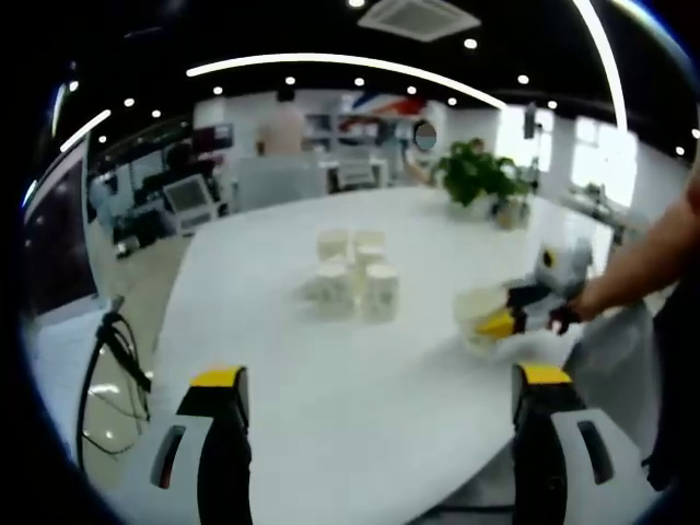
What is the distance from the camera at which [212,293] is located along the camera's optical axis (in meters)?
0.433

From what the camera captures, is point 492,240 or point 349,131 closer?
point 492,240

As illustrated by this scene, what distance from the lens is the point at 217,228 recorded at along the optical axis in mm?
811

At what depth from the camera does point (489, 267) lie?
1.768 ft

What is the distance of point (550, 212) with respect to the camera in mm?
1166

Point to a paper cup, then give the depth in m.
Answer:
(479, 312), 0.263 m

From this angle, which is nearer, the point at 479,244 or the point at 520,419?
the point at 520,419

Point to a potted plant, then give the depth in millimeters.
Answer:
(476, 170), 714 millimeters

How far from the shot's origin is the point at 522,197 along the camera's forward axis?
0.744m

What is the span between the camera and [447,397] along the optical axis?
25.5 centimetres

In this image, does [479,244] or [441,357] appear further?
[479,244]

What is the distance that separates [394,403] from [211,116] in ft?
18.074

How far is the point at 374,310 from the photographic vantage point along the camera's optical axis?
377 millimetres

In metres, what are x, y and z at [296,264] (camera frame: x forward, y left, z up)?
(0.549, 0.186, 0.012)

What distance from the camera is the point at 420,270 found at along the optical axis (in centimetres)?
52.5

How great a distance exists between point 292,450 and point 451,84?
17.803 feet

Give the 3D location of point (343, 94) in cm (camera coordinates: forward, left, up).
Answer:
(431.7, 68.6, 408.4)

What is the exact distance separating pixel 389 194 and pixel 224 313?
103.9cm

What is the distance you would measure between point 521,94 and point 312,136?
4.879m

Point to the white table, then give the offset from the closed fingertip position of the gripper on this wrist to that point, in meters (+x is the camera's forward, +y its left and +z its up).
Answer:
(328,405), offset (0.123, 0.052, -0.116)
